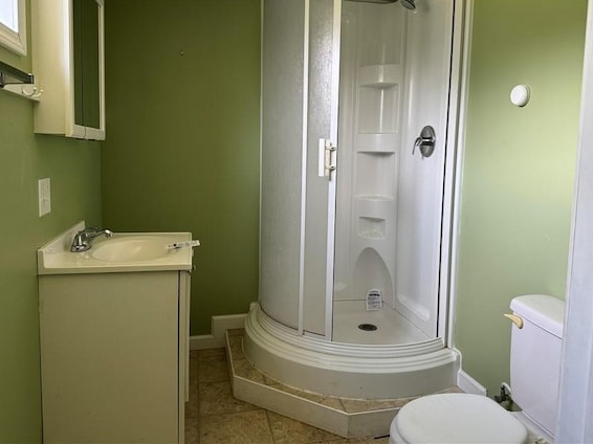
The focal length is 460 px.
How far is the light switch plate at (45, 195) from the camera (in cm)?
167.8
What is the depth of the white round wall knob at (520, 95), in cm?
187.4
